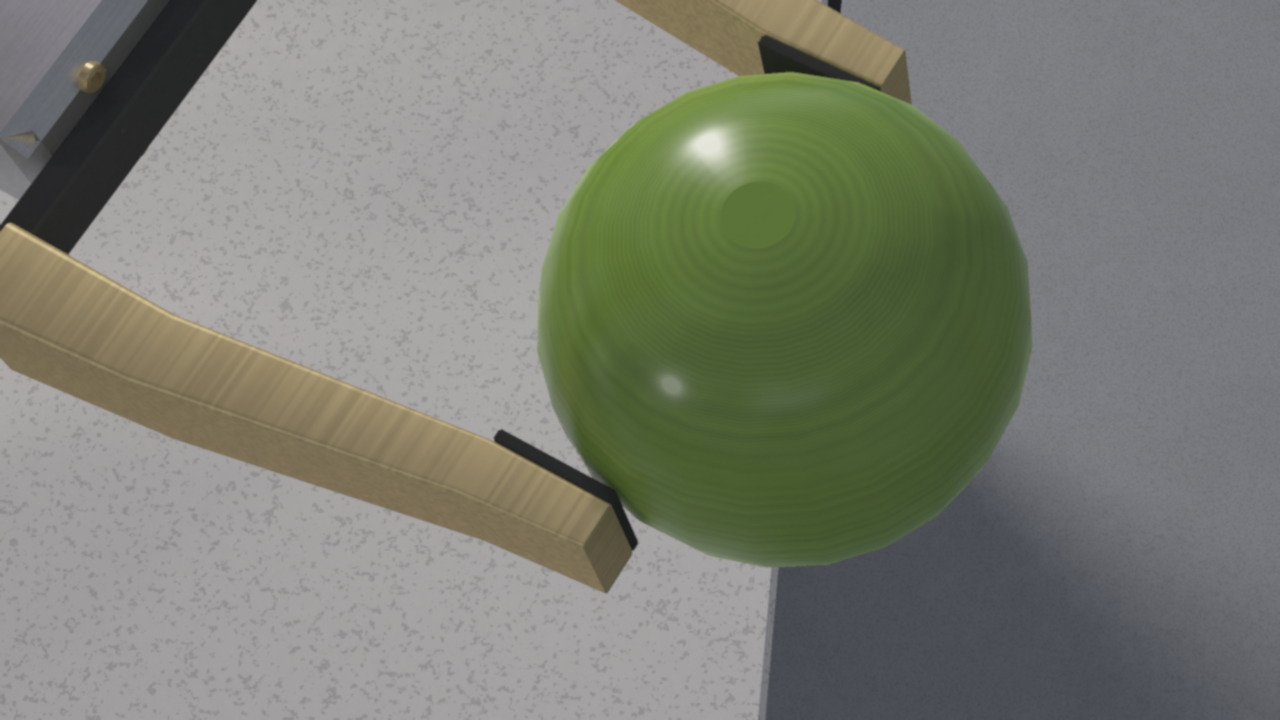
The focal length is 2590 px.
- greater camera distance (the spot at pixel (671, 336), the spot at pixel (924, 102)): The spot at pixel (924, 102)
- less depth (the spot at pixel (1145, 609) vs the spot at pixel (876, 169)): The spot at pixel (876, 169)
- the spot at pixel (939, 117) camera distance: 64.0 inches
- shallower of the spot at pixel (962, 391) and the spot at pixel (671, 671): The spot at pixel (962, 391)
